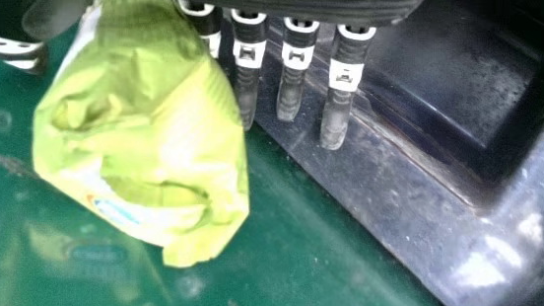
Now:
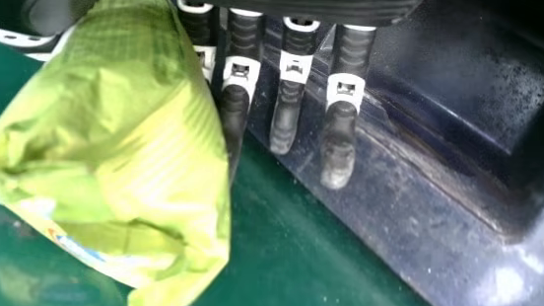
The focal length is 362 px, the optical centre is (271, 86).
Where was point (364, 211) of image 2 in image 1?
[350, 184]
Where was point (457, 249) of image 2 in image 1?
[433, 219]
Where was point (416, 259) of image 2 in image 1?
[396, 227]
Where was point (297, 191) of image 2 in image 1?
[287, 168]
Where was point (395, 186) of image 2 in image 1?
[378, 161]
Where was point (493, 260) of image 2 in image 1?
[464, 229]
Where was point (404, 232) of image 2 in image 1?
[386, 203]
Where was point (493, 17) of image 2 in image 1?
[474, 17]
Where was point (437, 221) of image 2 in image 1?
[415, 193]
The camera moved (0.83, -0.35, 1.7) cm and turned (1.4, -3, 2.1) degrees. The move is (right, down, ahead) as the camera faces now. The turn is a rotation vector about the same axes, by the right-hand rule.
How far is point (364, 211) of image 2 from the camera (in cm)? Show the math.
Same point in image 1: (350, 184)
Lens distortion: too large to triangulate
Estimated depth ~ 14.0 cm
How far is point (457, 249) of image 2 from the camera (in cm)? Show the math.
Same point in image 1: (433, 219)
Lens distortion: too large to triangulate
Estimated depth ~ 11.3 cm
